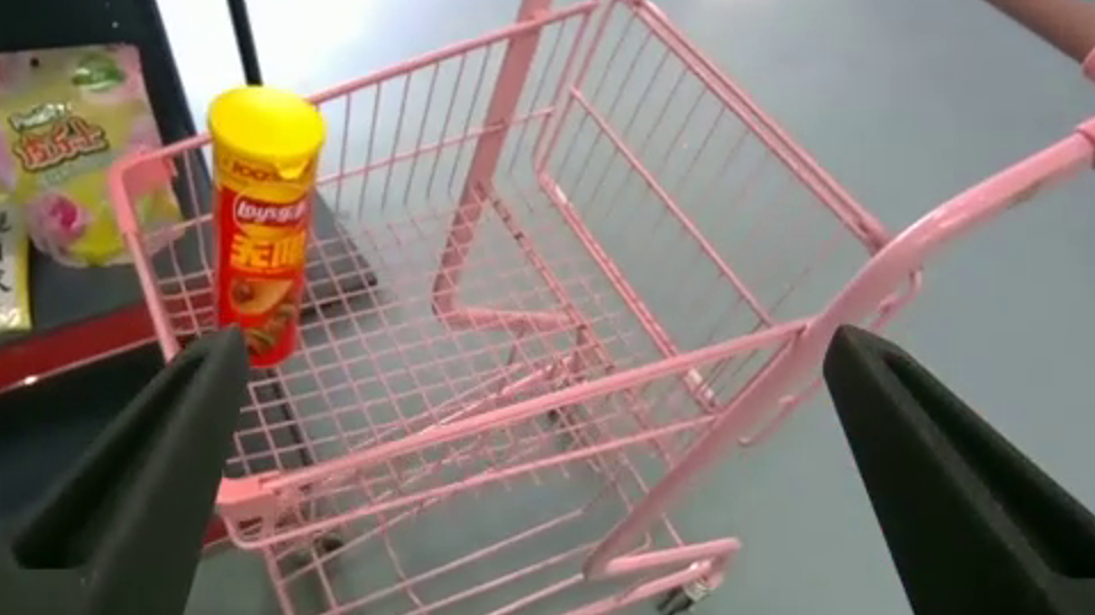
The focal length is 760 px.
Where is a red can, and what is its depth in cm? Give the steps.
Pixel: (261, 225)
Edge pixels: (216, 227), (309, 227)
Apparent size = 309 - 216 = 93 px
Physical size ~ 6.0 cm
Distance from the camera = focal length * physical size / apparent size = 760 * 6.0 / 93 = 49.0 cm
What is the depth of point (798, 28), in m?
2.004
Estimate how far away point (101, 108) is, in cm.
67.3
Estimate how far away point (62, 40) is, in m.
0.816
